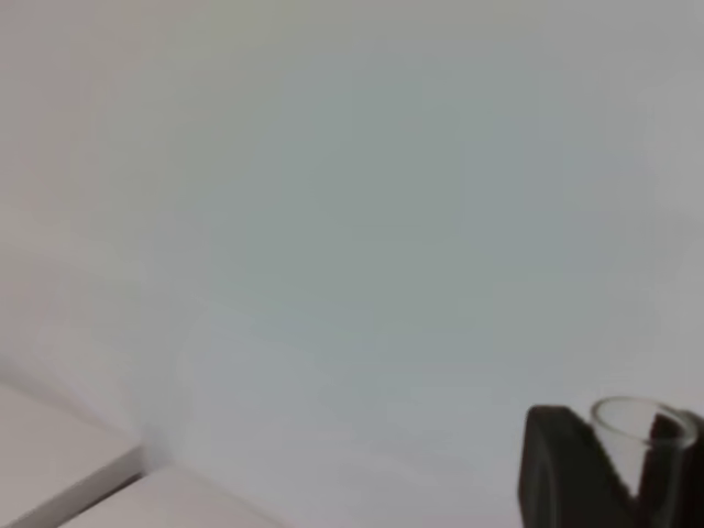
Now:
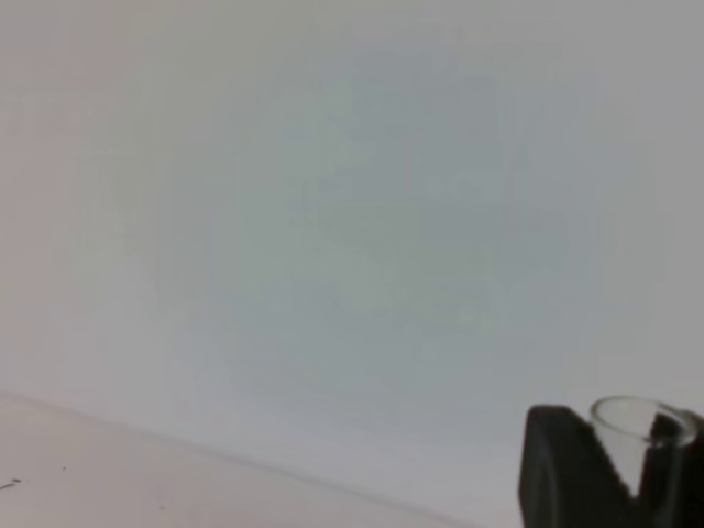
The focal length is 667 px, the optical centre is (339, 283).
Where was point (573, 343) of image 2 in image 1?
out of view
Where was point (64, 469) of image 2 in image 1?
out of view
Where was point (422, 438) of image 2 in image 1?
out of view
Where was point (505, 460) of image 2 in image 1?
out of view
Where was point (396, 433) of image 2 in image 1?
out of view
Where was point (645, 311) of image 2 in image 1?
out of view
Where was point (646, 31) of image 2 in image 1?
out of view
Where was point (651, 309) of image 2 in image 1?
out of view
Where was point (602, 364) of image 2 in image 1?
out of view
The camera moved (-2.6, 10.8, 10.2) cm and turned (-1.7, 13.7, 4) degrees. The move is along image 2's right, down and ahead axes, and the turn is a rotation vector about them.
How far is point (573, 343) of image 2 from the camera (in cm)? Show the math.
In image 1: out of view, so can't triangulate
Depth ≈ 35.2 cm
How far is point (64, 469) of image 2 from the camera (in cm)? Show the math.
In image 1: out of view, so can't triangulate
Depth ≈ 44.3 cm
